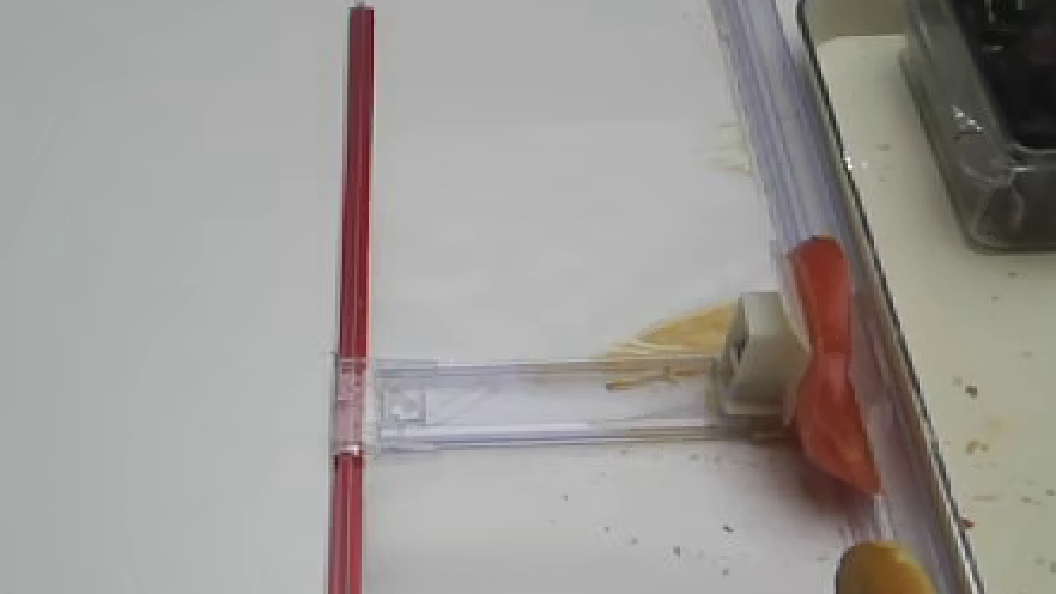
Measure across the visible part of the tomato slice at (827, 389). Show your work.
Actual span ≈ 7.8 cm
Endpoints: (807, 244), (841, 481)
Span in the image = √((841 - 807)² + (481 - 244)²) = 239 px
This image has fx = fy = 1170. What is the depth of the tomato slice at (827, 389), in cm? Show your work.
Depth = focal length · actual span / span in the image = 1170 · 7.8 / 239 = 38.2 cm
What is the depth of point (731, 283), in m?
0.436
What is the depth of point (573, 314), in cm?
43.1
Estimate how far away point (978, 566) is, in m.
0.370
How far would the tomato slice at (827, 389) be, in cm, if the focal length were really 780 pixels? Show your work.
Depth = focal length · actual span / span in the image = 780 · 7.8 / 239 = 25.5 cm
